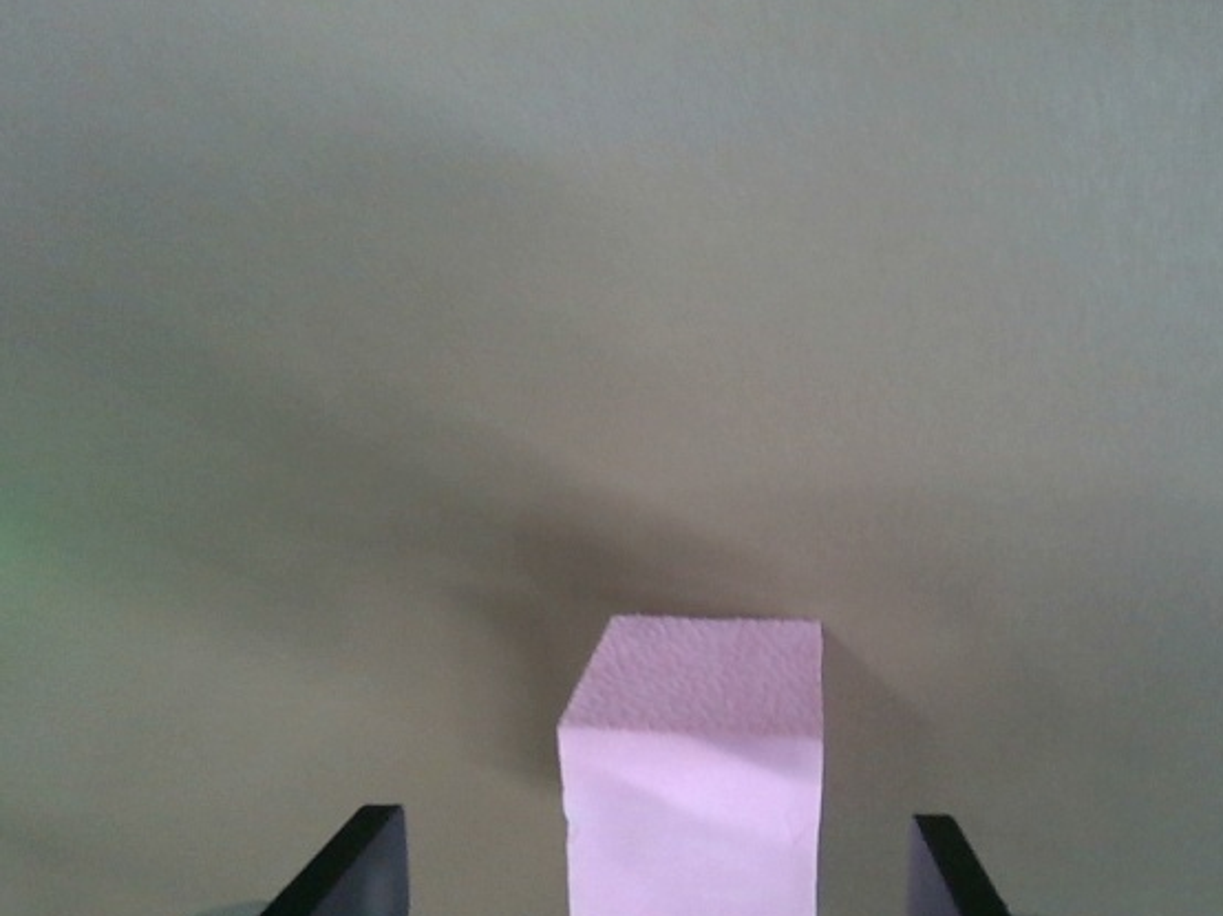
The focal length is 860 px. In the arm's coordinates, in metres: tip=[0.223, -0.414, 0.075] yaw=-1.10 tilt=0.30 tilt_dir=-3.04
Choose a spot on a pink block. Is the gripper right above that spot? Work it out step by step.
Pink block: at (696, 813)
Going straight down, the gripper lands at: (677, 780)
Gap right in the picture: about 0.004 m
Gap up in the picture: about -0.009 m
Picture right, in the arm's axes = (cos(yaw), sin(yaw)) = (cos(-1.10), sin(-1.10)) = (0.454, -0.891)
Picture up, in the arm's axes = (-sin(yaw), cos(yaw)) = (0.891, 0.454)
Move = gap right * picture right + gap up * picture up = 0.004 * (0.454, -0.891) + (-0.009) * (0.891, 0.454) = (-0.006, -0.008) m
New position = tip + move = (0.223, -0.414) + (-0.006, -0.008) = (0.217, -0.422) m
Length of the move = sqrt((-0.006)^2 + (-0.008)^2) = 0.010 m
Lined up (within 0.02 m)? 0.010 < 0.02, so yes
